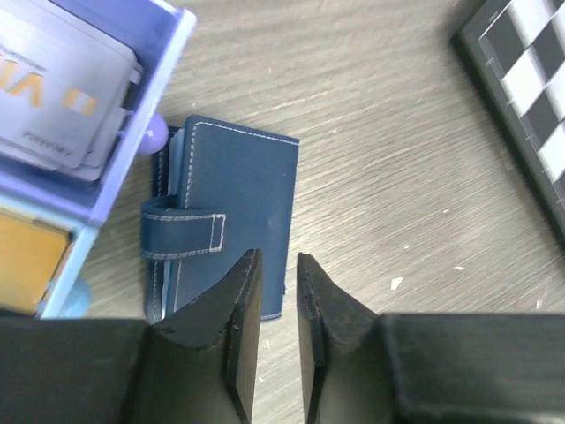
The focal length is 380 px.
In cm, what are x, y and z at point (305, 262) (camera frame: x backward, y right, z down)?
(-13.0, 0.8, 1.7)

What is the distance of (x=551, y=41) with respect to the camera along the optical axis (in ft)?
0.94

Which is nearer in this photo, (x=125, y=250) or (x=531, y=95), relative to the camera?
(x=125, y=250)

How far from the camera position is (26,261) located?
0.16 meters

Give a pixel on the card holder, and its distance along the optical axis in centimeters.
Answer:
(220, 222), 18.1 centimeters

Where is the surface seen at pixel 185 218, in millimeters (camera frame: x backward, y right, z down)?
(-163, -41, 3)

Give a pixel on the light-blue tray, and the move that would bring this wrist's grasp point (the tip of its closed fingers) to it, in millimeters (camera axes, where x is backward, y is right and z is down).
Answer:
[100,208], offset (29, -55, -20)

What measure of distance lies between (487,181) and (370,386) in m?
0.31

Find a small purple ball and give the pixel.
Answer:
(154, 134)

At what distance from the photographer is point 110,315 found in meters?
0.20

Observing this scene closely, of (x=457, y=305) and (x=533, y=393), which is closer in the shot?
(x=533, y=393)

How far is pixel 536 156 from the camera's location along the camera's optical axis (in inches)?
11.66

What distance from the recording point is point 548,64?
0.943 ft

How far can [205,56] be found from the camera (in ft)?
0.66

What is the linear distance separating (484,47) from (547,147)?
10.5 centimetres

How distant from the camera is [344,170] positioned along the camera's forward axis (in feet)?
0.81

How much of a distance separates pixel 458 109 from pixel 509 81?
3.8 cm

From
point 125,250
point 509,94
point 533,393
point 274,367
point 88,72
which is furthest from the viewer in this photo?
point 509,94

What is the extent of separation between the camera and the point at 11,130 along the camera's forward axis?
0.501 ft

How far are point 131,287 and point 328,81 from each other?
0.16m
